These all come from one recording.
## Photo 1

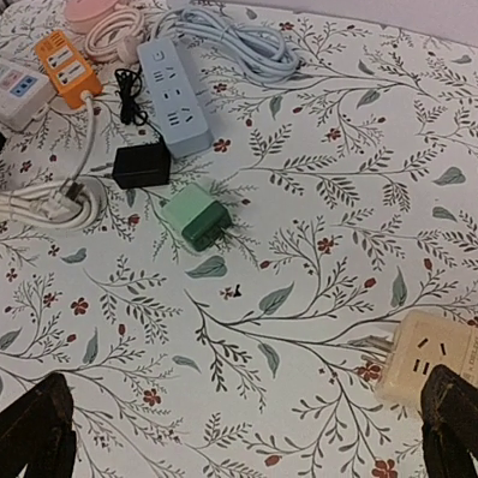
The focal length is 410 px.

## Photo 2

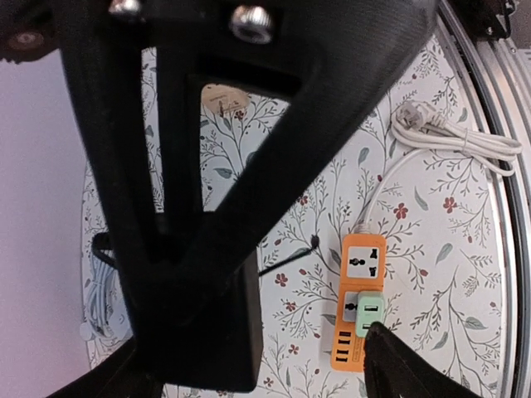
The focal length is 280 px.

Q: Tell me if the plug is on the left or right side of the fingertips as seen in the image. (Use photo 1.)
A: right
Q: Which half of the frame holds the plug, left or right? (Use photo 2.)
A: right
